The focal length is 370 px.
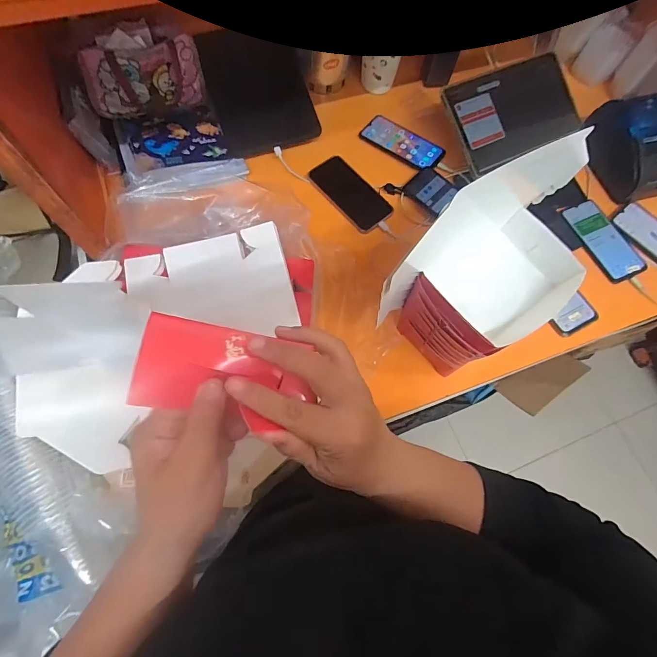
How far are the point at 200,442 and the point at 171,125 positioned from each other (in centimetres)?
64.8

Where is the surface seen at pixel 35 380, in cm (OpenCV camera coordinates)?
(-36.0, 6.4, 45.1)

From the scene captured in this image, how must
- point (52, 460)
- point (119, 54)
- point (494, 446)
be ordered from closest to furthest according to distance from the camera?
point (52, 460)
point (119, 54)
point (494, 446)

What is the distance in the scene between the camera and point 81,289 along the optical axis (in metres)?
0.51

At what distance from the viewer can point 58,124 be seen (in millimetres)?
643

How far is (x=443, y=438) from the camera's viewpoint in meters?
1.30

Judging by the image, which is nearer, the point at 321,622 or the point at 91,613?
the point at 91,613

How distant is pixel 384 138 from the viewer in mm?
730

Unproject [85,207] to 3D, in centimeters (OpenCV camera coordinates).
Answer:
(-46.6, -23.1, 70.3)

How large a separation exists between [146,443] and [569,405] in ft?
5.35

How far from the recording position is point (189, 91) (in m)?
0.67

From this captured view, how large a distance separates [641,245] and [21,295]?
99.4 cm

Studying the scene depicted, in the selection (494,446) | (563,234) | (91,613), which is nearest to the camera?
(91,613)

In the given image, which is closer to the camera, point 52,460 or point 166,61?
point 52,460

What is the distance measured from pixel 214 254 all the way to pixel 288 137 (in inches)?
11.84

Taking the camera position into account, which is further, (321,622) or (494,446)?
(494,446)

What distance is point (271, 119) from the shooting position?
689 millimetres

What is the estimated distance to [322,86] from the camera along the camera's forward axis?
2.521 feet

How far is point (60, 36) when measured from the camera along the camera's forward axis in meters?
0.59

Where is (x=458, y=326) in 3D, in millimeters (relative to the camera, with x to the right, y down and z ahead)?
(153, -3, 431)

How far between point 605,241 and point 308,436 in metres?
0.70

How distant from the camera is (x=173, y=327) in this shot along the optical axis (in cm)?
23.5

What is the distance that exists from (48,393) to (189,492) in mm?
357
